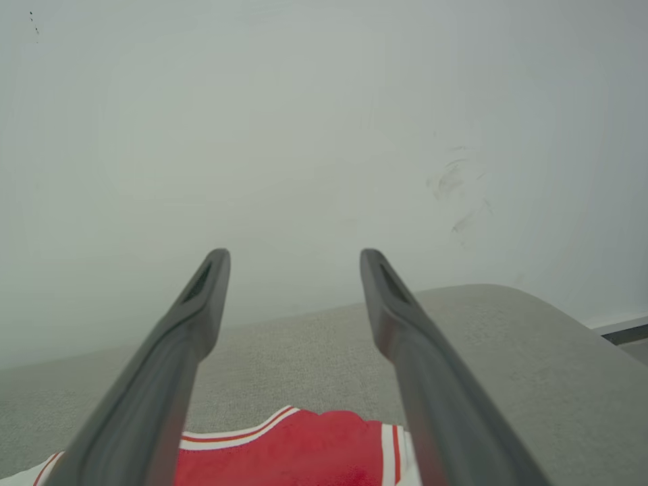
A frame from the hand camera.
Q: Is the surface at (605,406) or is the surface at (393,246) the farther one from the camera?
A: The surface at (393,246).
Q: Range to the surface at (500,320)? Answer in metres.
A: 0.404 meters.
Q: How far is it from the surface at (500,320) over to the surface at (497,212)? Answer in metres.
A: 0.325 meters.
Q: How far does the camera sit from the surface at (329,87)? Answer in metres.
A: 0.555 meters.
